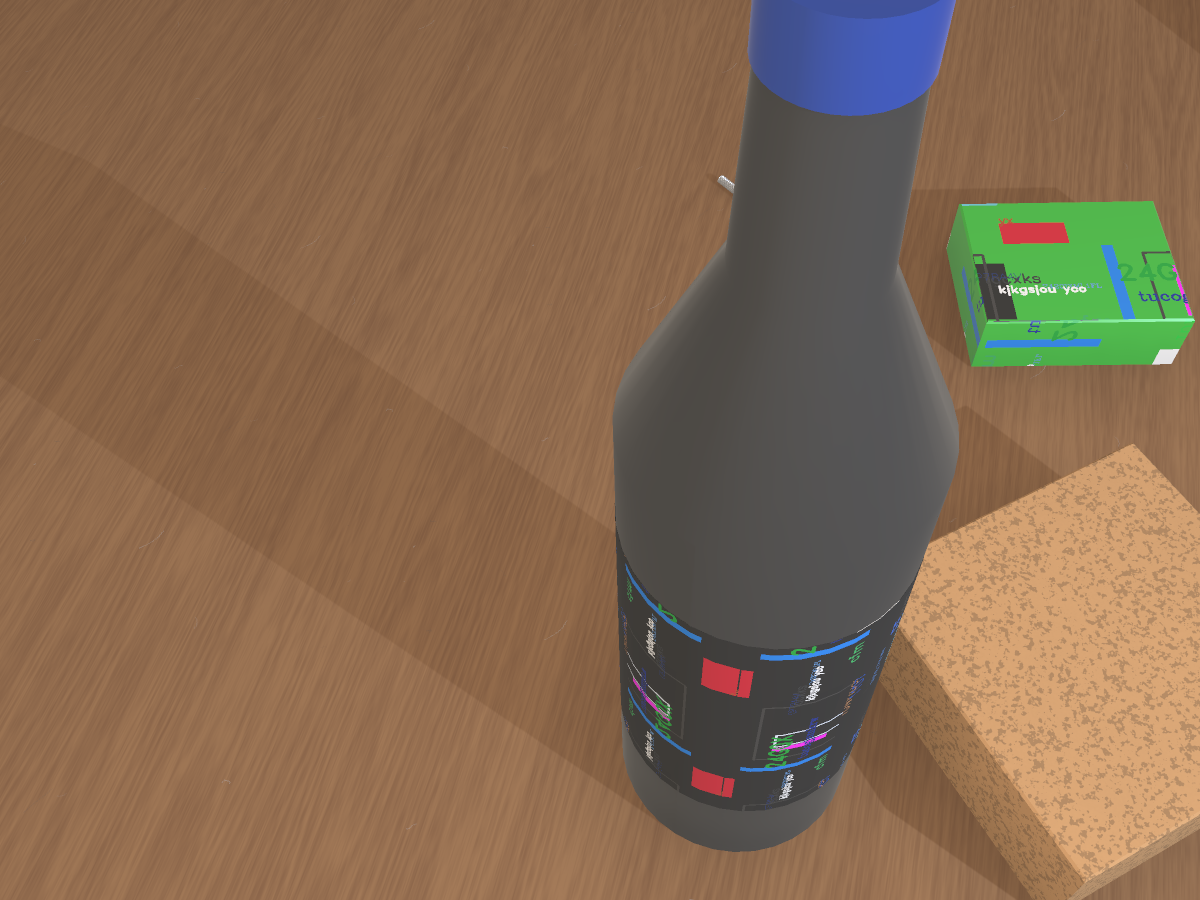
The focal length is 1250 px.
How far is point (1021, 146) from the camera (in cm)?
59.4
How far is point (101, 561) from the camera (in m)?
0.476
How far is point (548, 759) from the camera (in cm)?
42.7
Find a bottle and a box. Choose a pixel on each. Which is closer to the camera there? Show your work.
Bottle: pixel (784, 440), depth ≈ 23.9 cm
Box: pixel (1067, 284), depth ≈ 50.5 cm
Comparison: 23.9 < 50.5
Closer to the camera: bottle
